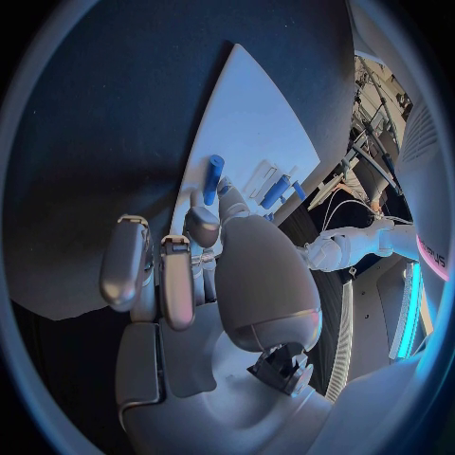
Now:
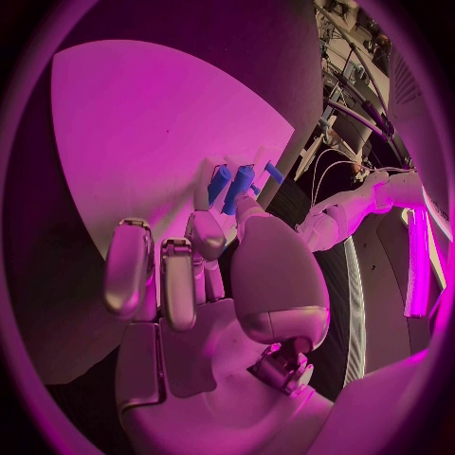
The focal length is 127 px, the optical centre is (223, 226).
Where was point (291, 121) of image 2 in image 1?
[319, 154]
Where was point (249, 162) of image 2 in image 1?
[287, 174]
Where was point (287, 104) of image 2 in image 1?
[320, 141]
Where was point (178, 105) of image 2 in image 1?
[268, 120]
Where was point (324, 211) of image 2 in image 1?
[332, 238]
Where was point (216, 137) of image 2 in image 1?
[275, 148]
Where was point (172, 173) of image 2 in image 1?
[247, 159]
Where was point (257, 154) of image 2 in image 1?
[292, 170]
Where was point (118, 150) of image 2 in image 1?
[233, 126]
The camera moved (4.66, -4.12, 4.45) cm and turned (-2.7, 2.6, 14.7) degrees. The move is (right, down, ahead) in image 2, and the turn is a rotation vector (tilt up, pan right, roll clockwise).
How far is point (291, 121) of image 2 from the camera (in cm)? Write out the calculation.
In image 1: (319, 154)
Lens distortion: too large to triangulate
Estimated depth ≈ 21.7 cm
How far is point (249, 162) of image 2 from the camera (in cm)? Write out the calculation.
In image 1: (287, 174)
Lens distortion: too large to triangulate
Estimated depth ≈ 15.4 cm
